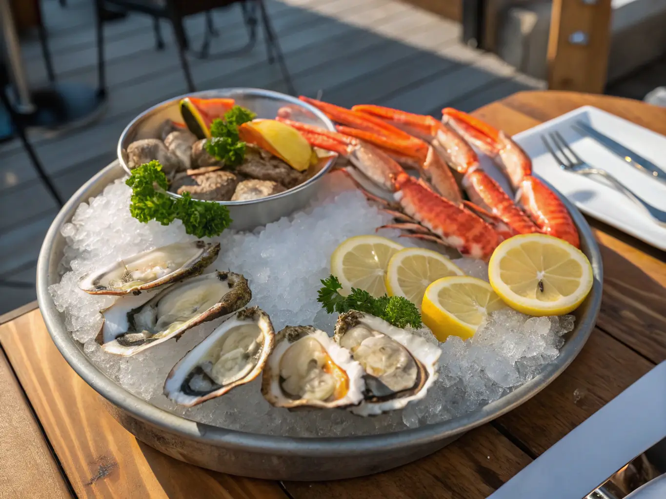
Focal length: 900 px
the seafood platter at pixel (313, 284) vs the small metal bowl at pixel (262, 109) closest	the seafood platter
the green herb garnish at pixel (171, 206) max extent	7.8 cm
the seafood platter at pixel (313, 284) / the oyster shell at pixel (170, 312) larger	the seafood platter
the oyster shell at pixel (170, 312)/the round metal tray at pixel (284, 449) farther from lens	the oyster shell
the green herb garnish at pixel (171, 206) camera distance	63.6 cm
